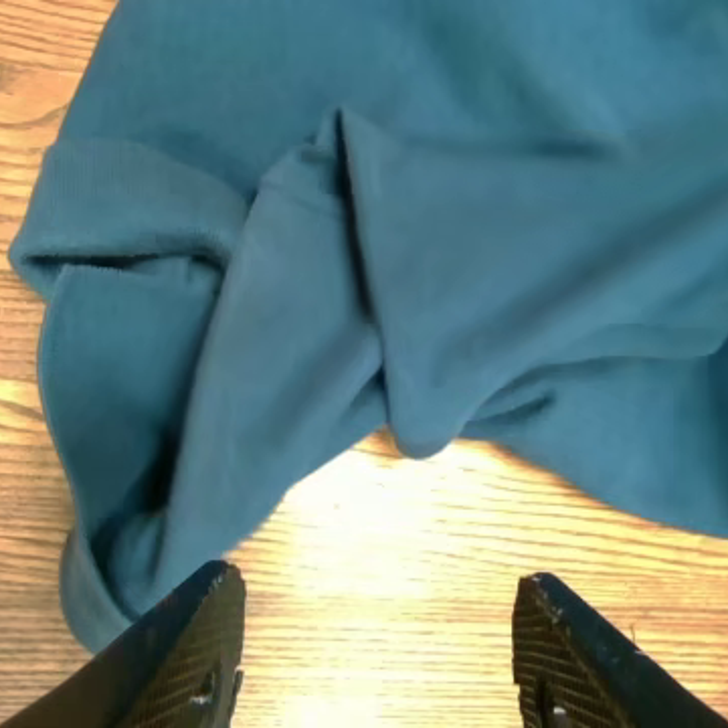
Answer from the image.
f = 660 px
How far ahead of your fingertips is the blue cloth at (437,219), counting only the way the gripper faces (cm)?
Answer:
19.9 centimeters
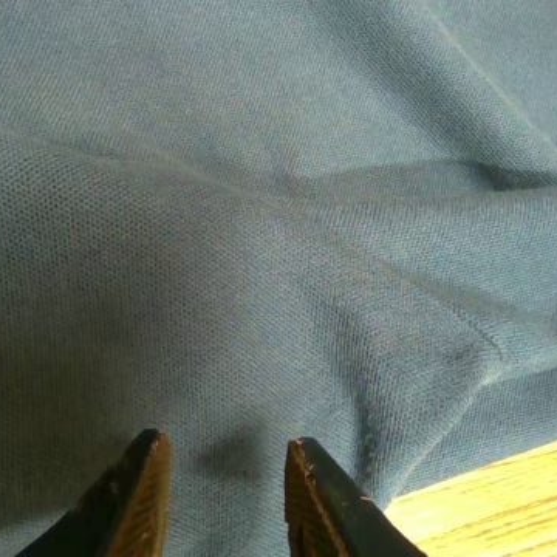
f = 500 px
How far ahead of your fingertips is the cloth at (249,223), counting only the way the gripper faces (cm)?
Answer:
4.9 centimeters
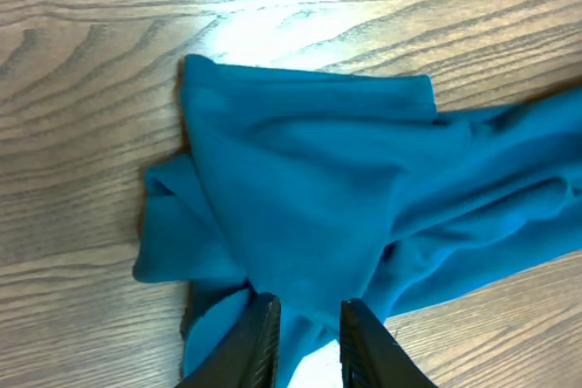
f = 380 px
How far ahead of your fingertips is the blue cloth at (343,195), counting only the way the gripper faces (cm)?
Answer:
13.1 centimeters
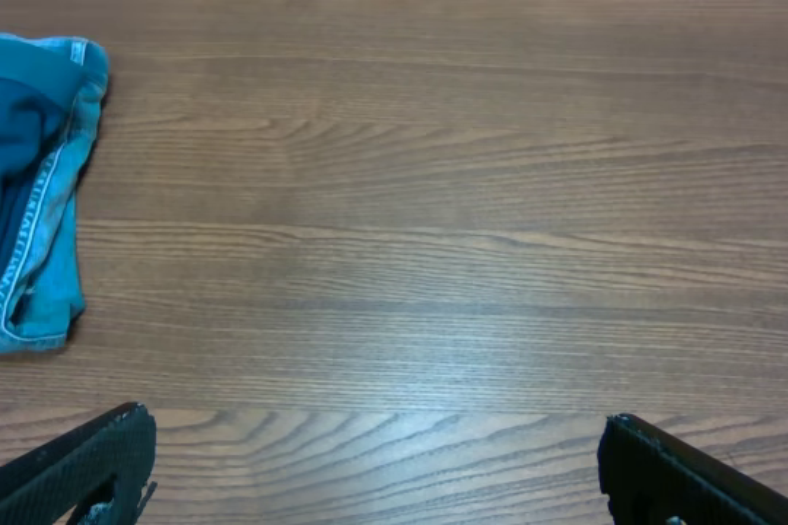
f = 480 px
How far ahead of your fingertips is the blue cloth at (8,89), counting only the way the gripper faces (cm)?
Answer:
30.2 centimeters
